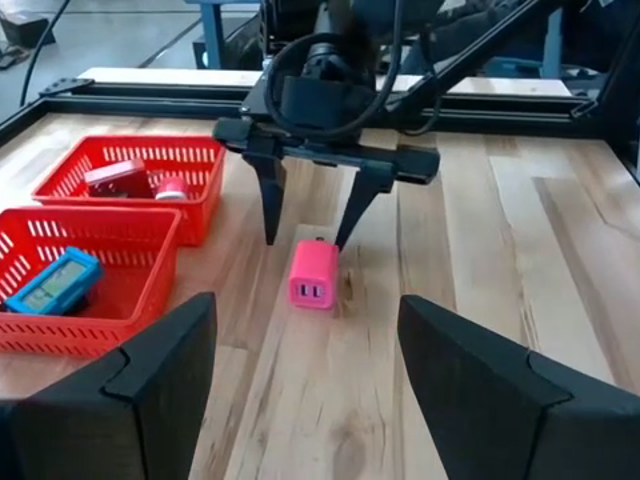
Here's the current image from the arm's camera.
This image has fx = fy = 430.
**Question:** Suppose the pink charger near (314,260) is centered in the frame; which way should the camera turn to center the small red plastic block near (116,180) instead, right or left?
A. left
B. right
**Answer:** A

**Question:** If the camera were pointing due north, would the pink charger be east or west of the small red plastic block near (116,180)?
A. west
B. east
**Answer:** B

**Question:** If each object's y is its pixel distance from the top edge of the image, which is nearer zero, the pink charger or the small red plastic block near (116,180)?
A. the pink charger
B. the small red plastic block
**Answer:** B

